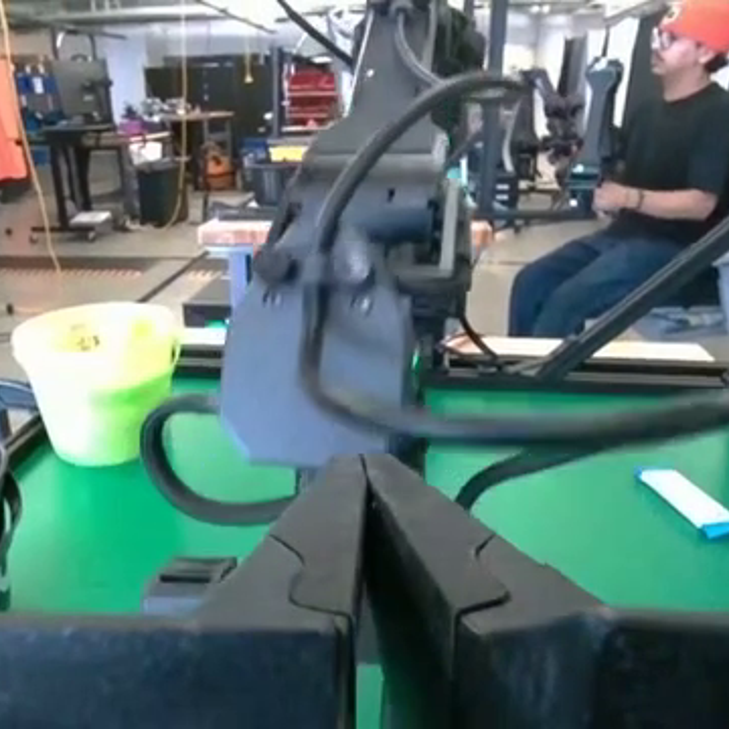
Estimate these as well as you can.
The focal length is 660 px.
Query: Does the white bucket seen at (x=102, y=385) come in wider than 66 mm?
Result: yes
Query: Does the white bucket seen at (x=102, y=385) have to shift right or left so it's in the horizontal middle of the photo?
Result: right
